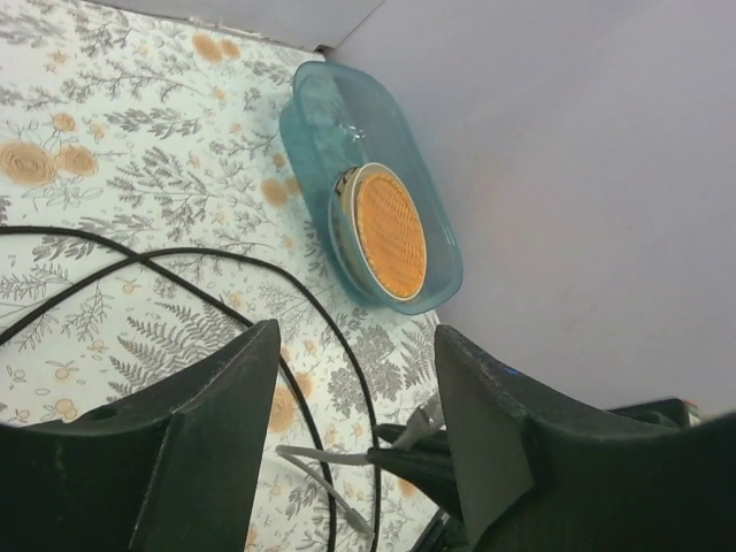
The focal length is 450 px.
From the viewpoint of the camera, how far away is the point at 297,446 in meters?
0.468

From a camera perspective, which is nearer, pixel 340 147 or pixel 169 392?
pixel 169 392

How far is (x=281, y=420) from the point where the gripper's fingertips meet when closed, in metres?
0.351

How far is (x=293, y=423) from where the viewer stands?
47.8 centimetres

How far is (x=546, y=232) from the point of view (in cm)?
67.7

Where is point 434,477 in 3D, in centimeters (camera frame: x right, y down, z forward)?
(3.4, 9.0, 20.5)

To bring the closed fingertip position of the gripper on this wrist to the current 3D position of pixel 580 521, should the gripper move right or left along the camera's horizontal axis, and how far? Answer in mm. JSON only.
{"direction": "right", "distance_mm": 30}

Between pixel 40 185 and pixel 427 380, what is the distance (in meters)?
0.531

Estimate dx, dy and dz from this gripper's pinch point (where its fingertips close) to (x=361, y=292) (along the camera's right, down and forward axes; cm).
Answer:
(0.5, -0.1, 48.2)

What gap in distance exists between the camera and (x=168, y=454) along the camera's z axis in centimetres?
6.6

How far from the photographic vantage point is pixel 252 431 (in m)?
0.116

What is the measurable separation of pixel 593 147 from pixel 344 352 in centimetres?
43.9

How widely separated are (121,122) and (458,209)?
503 millimetres

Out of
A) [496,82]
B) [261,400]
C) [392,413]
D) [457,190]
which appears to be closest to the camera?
[261,400]

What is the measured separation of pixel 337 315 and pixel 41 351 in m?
0.325

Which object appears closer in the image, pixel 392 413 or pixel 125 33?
pixel 125 33

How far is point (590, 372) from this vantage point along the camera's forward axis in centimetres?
69.1

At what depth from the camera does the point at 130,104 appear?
0.458 m

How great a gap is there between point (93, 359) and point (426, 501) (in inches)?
17.38

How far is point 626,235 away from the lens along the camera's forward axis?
61.9cm

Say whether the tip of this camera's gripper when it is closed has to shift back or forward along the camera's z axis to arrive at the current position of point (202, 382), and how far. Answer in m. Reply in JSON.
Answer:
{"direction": "back", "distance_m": 0.057}

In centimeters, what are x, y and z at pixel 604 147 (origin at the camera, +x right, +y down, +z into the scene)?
(33.4, -18.0, 60.8)

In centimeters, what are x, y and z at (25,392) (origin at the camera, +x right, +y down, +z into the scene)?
(-23.8, 8.0, 31.8)

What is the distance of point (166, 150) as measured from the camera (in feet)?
1.548

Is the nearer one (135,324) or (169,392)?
(169,392)

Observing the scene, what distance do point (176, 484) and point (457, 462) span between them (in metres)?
0.072

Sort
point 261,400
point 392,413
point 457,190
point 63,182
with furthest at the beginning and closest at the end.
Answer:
1. point 457,190
2. point 392,413
3. point 63,182
4. point 261,400
